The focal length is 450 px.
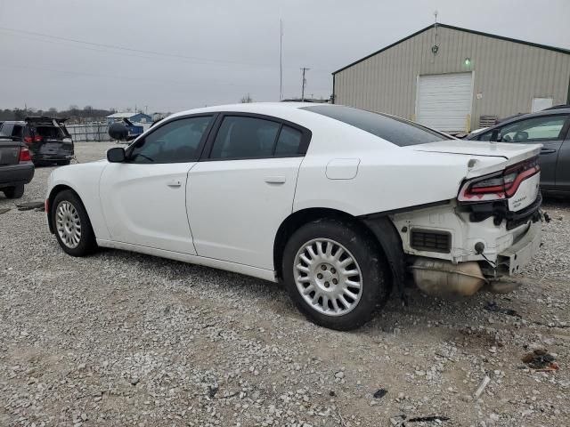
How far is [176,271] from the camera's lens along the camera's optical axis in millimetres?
4402

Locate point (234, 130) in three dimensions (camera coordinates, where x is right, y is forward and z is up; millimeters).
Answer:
(-404, 3639, 668)

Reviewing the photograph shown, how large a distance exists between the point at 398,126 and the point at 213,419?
8.07ft

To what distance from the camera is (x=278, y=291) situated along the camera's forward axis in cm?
387

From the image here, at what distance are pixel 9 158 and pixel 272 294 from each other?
23.4 feet

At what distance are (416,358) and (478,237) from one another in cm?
83

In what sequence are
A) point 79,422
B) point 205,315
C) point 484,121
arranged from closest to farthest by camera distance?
point 79,422, point 205,315, point 484,121

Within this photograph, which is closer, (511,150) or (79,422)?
(79,422)

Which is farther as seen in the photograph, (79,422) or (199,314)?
(199,314)

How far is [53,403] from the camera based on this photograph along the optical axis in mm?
2424

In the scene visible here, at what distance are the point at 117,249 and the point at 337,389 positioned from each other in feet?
11.3

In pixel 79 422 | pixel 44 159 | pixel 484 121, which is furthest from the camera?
pixel 484 121

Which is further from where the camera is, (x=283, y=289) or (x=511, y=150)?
(x=283, y=289)

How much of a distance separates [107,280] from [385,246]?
270cm

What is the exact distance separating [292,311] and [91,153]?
21.6 metres

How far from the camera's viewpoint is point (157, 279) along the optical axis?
419 cm

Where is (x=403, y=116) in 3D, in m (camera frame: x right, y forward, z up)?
(5.91, 22.53, 4.85)

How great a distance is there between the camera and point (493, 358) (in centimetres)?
276

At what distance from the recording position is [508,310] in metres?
3.40

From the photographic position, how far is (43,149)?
15211mm

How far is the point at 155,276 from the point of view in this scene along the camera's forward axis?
14.1 feet

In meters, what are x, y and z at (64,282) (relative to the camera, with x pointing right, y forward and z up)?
(-2.03, 4.18, -0.64)

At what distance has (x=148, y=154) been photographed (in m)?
4.20
